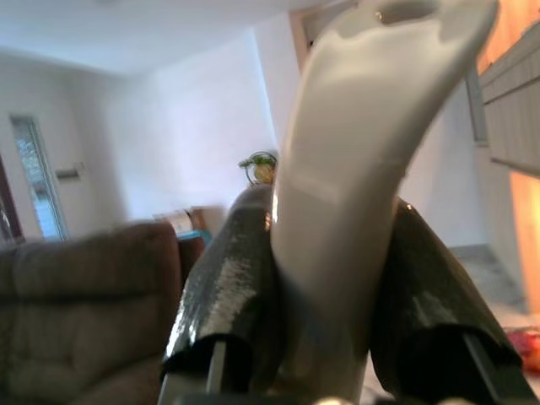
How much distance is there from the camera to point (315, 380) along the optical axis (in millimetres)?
68

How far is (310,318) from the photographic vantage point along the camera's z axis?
0.063 m

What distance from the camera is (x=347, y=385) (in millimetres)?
70

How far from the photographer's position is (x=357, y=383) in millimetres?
72

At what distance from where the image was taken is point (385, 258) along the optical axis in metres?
0.062

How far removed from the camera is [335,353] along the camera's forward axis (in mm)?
66

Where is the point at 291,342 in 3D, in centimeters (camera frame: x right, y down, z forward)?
(0.4, 2.8, 6.6)

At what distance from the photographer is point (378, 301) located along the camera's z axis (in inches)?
2.50

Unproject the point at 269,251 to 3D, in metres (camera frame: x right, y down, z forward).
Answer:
(0.000, 0.010, 0.063)

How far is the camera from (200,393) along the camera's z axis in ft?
0.238

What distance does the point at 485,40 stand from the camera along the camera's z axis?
0.069 meters
